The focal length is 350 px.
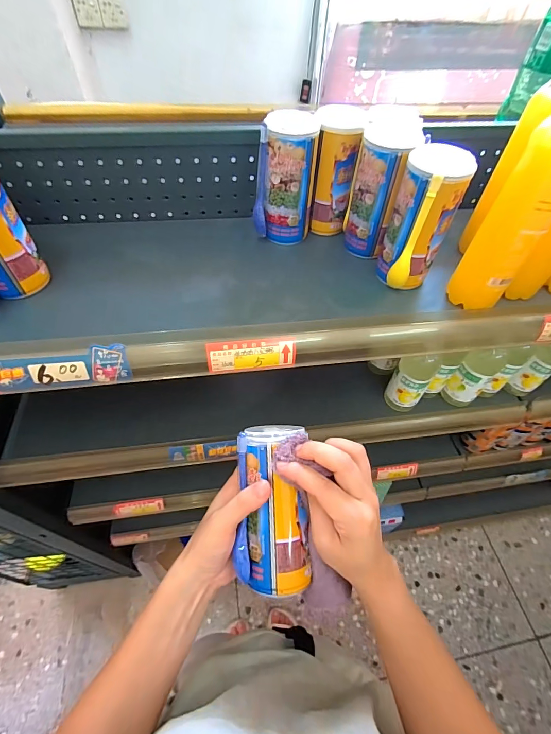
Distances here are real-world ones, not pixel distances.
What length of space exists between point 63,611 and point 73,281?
1.332 meters

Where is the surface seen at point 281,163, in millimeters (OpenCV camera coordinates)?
(7, -242, 411)

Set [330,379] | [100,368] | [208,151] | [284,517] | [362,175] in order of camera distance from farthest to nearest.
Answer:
1. [330,379]
2. [208,151]
3. [362,175]
4. [100,368]
5. [284,517]

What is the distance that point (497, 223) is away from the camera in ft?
1.142

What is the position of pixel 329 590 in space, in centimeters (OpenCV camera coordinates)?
(5.1, 21.3, 32.9)

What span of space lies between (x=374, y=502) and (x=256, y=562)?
0.397 ft

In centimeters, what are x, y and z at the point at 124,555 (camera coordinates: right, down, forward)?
(-43.2, 54.1, 99.2)

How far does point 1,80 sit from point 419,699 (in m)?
1.895

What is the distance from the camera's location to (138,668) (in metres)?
0.305

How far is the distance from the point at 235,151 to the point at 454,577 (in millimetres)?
1615

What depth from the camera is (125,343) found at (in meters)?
0.353

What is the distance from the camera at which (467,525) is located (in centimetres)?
147.7

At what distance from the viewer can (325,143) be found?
0.424 metres

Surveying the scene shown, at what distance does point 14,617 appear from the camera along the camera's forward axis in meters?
1.191

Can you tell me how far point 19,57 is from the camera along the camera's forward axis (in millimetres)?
1185

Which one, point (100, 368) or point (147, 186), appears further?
point (147, 186)

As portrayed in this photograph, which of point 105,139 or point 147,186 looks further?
point 147,186

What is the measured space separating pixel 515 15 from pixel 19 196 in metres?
1.942

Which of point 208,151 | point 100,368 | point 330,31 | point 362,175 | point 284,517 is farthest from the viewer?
point 330,31

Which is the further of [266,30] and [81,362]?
[266,30]

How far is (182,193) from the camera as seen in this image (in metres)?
0.502

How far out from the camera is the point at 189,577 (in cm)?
31.3

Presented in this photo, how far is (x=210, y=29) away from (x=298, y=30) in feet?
1.188
